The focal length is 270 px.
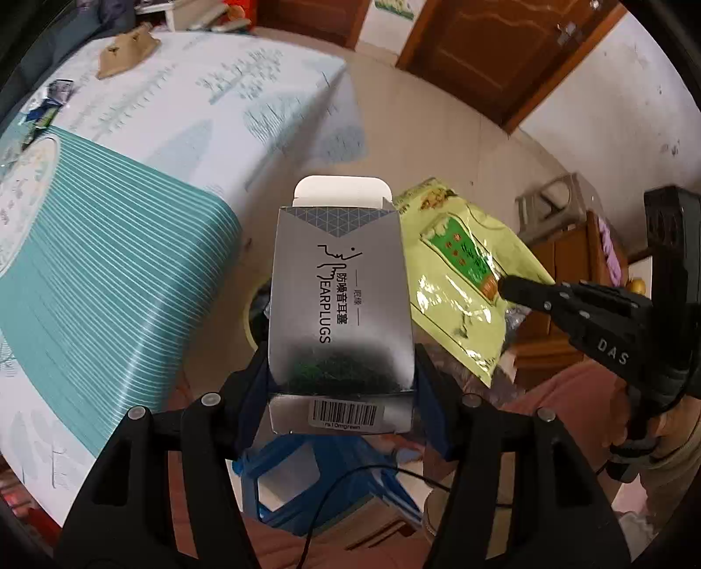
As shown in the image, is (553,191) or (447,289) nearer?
(447,289)

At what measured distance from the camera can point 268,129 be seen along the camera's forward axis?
0.747 feet

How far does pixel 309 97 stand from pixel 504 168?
179.7cm

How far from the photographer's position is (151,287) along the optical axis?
0.544ft

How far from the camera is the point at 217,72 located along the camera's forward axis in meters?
0.240

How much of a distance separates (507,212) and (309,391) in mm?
1677

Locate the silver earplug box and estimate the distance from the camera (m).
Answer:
(339,302), 0.108 m

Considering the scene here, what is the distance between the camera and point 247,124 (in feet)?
0.737

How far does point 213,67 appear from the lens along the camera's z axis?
0.795 feet

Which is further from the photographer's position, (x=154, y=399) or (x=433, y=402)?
(x=154, y=399)

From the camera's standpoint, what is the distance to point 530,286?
0.175 metres

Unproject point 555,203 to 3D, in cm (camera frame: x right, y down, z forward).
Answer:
(140.5, -48.4, 132.4)

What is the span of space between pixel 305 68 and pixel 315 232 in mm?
295

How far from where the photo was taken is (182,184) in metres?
0.194

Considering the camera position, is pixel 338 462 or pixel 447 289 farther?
pixel 338 462

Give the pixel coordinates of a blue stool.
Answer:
[315,482]

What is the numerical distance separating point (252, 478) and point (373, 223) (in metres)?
0.797

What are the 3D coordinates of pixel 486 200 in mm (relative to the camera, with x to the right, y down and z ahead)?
(818, -435, 1351)

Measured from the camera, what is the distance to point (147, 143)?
0.640 feet

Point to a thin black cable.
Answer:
(370,466)
